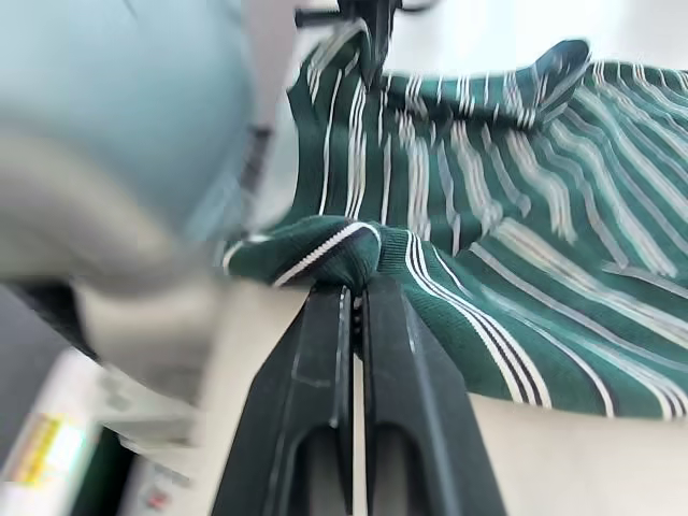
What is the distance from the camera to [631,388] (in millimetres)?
131

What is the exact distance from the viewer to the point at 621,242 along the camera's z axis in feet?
0.61

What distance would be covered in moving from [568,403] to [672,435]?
0.03 meters

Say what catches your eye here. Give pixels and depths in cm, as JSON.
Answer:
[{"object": "T-shirt", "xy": [516, 215], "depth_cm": 20.3}]

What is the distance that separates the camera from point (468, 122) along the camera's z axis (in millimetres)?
262

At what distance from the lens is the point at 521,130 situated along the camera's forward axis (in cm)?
25.5

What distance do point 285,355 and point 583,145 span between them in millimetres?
273

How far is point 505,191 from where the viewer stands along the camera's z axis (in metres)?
0.22

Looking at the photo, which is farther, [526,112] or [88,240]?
[526,112]

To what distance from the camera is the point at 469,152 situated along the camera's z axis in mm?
245

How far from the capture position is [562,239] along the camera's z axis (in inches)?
7.50

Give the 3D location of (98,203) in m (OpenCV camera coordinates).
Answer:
(-0.107, -0.030, 0.140)

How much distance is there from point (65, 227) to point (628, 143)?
1.130 feet

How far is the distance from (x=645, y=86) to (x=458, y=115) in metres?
0.17

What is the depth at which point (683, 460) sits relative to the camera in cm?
11.0

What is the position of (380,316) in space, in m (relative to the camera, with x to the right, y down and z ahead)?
(0.007, 0.009, 0.069)

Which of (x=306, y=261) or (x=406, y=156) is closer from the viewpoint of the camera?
(x=306, y=261)

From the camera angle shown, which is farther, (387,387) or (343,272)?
(343,272)
